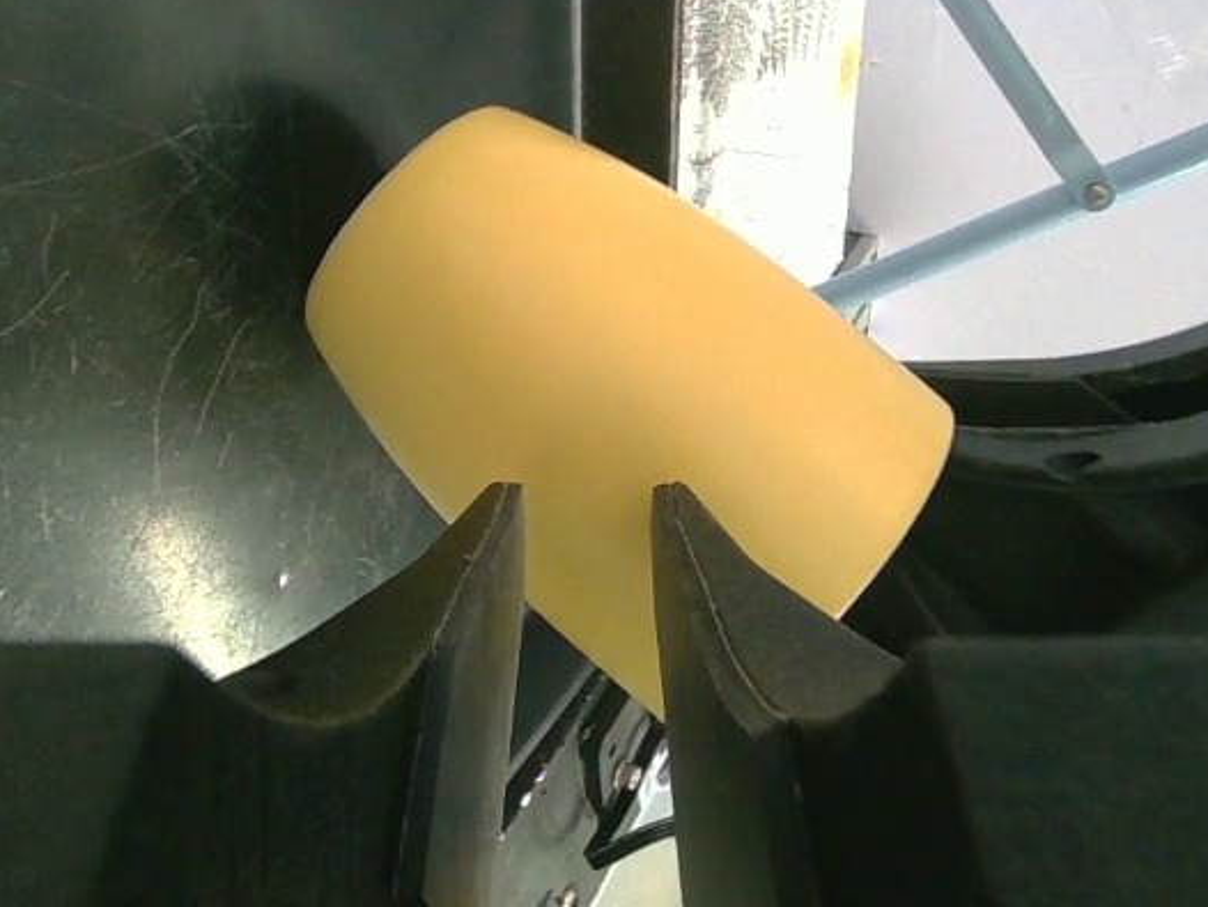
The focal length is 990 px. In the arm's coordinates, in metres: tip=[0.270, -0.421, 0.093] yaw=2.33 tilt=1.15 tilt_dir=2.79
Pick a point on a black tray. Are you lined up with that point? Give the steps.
Black tray: pixel (51, 51)
Spot straight below the gripper: (215, 383)
Error right in the image ~ -0.018 m
Error up in the image ~ 0.061 m
Image right, in the arm's axes = (cos(yaw), sin(yaw)) = (cos(2.33), sin(2.33)) = (-0.688, 0.725)
Image up, in the arm's axes = (-sin(yaw), cos(yaw)) = (-0.725, -0.688)
Move = error right * image right + error up * image up = -0.018 * (-0.688, 0.725) + 0.061 * (-0.725, -0.688) = (-0.032, -0.055) m
Target = tip + move = (0.270, -0.421) + (-0.032, -0.055) = (0.238, -0.476) m
Length of the move = sqrt((-0.032)**2 + (-0.055)**2) = 0.064 m
Lined up (within 0.02 m)? 0.064 >= 0.02, so no
